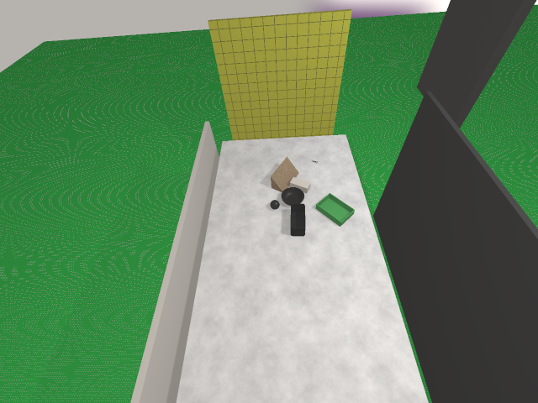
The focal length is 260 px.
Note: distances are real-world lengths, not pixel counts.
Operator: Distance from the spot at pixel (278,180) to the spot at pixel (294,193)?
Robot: Approximately 9cm.
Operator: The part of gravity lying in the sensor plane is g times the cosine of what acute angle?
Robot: Approximately 51 deg.
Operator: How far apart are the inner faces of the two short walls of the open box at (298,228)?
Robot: Approximately 11cm.
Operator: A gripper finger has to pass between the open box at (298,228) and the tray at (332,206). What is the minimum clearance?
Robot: Approximately 5cm.
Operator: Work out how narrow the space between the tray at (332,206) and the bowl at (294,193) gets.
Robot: Approximately 5cm.
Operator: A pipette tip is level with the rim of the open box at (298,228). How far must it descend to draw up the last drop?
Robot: Approximately 5cm.
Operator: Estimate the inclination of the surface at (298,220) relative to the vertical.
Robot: Approximately 90 deg.
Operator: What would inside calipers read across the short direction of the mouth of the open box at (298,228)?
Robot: Approximately 5cm.
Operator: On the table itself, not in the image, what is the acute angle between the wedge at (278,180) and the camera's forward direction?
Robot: Approximately 36 deg.
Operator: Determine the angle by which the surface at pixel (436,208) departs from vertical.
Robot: Approximately 0 deg.
